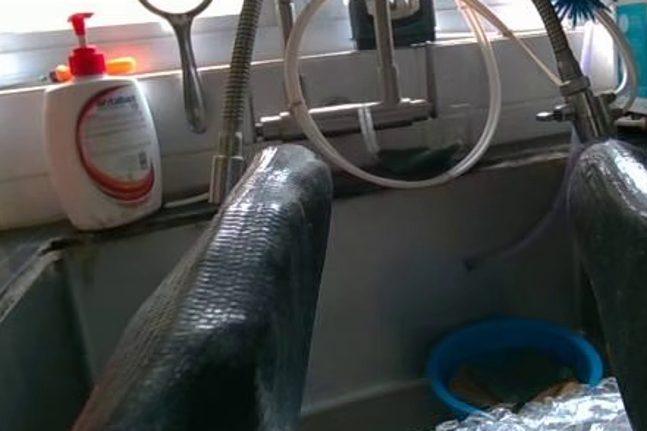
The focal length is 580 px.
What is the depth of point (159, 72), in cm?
59.2
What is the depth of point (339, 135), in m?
0.588
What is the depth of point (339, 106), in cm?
58.9
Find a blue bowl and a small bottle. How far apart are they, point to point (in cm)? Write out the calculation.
Blue bowl: pixel (462, 345), depth: about 61.1 cm
Small bottle: pixel (101, 142), depth: about 50.9 cm
Gap in the image plane: about 39.0 cm
Depth gap = 61.1 - 50.9 = 10.2 cm
Distance = sqrt(gap in the image plane^2 + depth gap^2) = sqrt(39.0^2 + 10.2^2) = 40.3 cm
